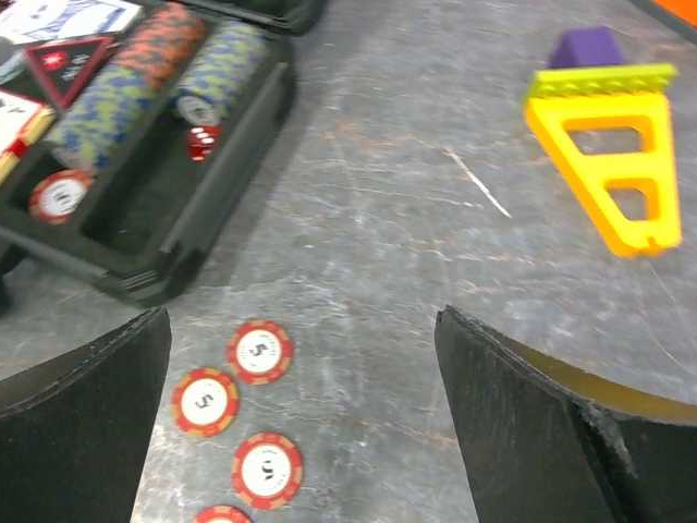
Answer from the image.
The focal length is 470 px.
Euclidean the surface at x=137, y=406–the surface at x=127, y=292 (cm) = 14.5
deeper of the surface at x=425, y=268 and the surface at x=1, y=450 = surface at x=425, y=268
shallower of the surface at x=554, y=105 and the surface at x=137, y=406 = surface at x=137, y=406
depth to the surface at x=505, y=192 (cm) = 34.1
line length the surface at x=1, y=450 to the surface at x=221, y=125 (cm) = 26.5
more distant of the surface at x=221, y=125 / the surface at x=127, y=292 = surface at x=221, y=125
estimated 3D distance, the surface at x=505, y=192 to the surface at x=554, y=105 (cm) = 7.7
